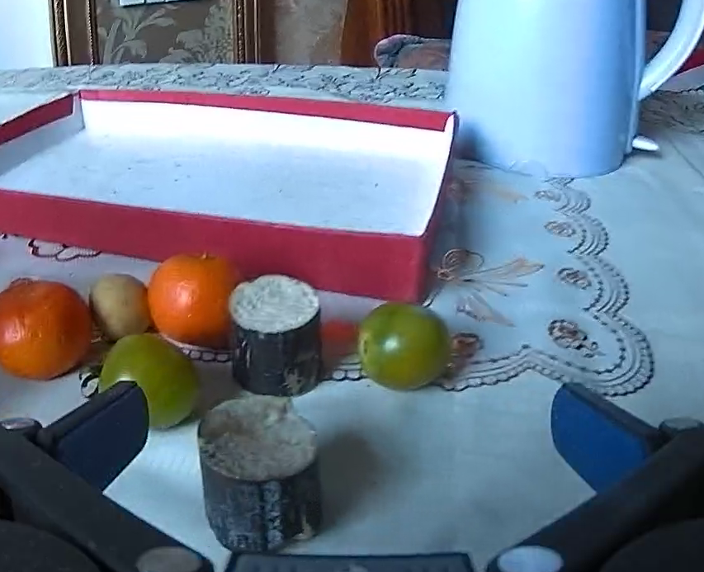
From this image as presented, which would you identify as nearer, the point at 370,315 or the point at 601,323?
the point at 370,315

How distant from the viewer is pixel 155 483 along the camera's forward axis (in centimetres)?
18.3

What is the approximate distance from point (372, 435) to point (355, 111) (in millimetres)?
281

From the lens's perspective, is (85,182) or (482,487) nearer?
(482,487)

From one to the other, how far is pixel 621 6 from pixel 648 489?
40.7 cm

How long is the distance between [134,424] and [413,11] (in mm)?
1309

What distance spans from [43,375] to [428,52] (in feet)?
3.627

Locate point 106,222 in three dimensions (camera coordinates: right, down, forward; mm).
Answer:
(-122, -30, 288)

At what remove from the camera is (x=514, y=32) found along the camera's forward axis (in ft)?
1.294

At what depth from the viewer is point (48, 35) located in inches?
36.68

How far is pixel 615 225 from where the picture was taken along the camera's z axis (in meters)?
0.350

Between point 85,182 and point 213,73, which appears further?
point 213,73

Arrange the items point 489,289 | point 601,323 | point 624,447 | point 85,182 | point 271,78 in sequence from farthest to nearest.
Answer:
point 271,78, point 85,182, point 489,289, point 601,323, point 624,447

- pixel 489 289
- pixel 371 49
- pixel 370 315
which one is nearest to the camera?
pixel 370 315

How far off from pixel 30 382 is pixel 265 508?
12.5cm

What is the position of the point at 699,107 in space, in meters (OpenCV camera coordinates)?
(0.419, -0.206, 0.633)

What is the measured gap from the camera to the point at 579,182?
0.412 meters

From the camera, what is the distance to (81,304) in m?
0.227

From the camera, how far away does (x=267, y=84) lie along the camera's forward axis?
0.618 metres

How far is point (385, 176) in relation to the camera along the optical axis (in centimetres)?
39.7

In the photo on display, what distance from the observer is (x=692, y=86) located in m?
1.421

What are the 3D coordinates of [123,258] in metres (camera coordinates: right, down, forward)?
(-0.117, -0.013, 0.302)

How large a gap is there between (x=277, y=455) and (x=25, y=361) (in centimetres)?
11.7
